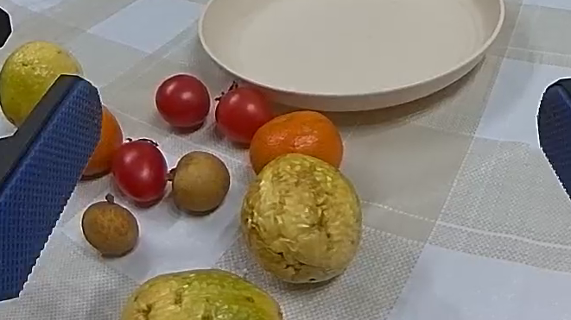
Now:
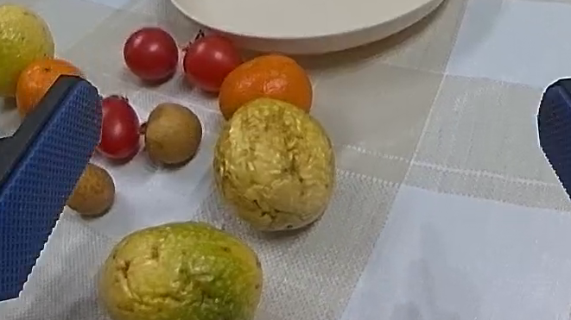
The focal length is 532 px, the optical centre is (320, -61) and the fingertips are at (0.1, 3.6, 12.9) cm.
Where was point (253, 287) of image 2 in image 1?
out of view
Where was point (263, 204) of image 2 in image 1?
[288, 257]
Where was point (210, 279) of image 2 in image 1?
out of view
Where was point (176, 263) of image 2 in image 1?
[199, 310]
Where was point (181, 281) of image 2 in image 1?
out of view
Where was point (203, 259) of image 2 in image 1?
[226, 307]
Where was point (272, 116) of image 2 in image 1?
[303, 172]
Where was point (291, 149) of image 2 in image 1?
[320, 205]
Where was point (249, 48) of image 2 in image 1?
[282, 103]
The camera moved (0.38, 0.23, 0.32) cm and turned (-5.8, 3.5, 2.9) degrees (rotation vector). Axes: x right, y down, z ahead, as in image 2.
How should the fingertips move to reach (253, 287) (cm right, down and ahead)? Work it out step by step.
In image 1: out of view, so can't triangulate
Depth by eye ~ 13.6 cm
Right of the camera ~ -2.0 cm
Down from the camera ~ 10.7 cm
From the fingertips = (right, down, depth) - fingertips = (-2.0, 10.7, 13.6) - (0.1, 3.6, 12.9) = (-2.1, 7.1, 0.7) cm
Would closing now pinch that exact spot? no
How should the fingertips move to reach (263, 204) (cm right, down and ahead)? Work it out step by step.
In image 1: (288, 257)
Lens distortion: too large to triangulate
Depth by eye ~ 16.8 cm
Right of the camera ~ -2.0 cm
Down from the camera ~ 9.3 cm
From the fingertips = (right, down, depth) - fingertips = (-2.0, 9.3, 16.8) - (0.1, 3.6, 12.9) = (-2.1, 5.7, 3.9) cm
Would closing now pinch that exact spot? no
